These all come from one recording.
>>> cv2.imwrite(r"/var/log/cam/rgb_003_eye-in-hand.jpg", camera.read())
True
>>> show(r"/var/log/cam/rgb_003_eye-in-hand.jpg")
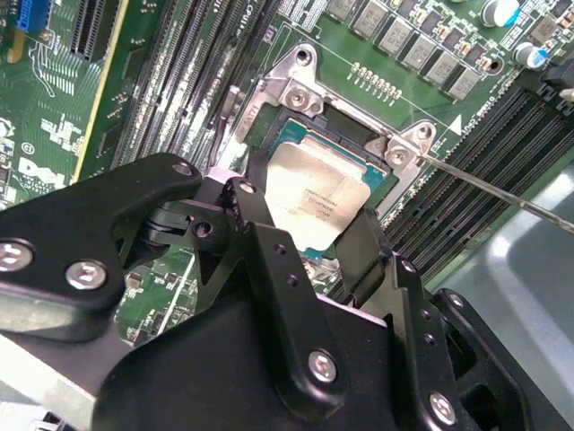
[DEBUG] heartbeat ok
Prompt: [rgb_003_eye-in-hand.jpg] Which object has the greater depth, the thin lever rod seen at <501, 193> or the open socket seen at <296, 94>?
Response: open socket

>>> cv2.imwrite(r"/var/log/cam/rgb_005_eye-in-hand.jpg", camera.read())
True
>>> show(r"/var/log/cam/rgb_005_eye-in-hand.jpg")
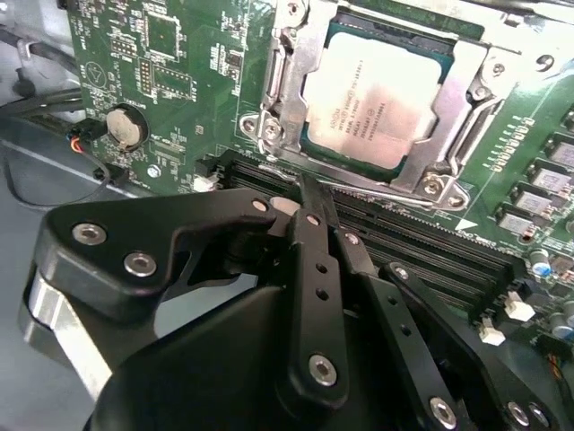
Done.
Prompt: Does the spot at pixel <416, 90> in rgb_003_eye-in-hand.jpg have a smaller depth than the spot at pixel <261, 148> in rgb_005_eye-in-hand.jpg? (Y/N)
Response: Y.

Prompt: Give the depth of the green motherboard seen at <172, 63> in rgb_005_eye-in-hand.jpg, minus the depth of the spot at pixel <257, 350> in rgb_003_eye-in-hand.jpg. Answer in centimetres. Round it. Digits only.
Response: 9

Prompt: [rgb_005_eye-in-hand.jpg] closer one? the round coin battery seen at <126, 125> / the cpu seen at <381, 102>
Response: cpu

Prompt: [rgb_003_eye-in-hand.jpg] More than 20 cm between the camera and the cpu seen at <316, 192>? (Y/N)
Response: N.

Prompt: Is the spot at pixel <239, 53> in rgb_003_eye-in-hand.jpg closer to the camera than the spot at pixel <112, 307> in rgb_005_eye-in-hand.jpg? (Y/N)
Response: N.

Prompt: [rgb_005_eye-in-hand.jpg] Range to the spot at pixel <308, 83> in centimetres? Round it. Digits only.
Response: 13

